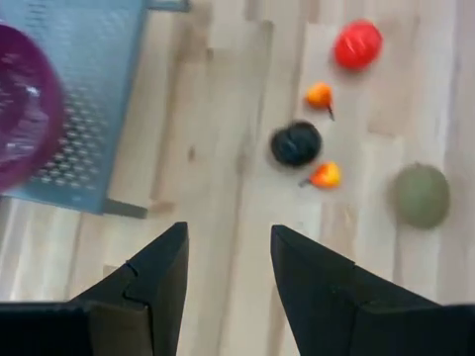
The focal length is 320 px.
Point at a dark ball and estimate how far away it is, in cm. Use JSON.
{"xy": [295, 141], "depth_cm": 35.3}
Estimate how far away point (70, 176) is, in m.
0.30
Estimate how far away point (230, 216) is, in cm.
40.5
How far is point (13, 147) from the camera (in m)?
0.29
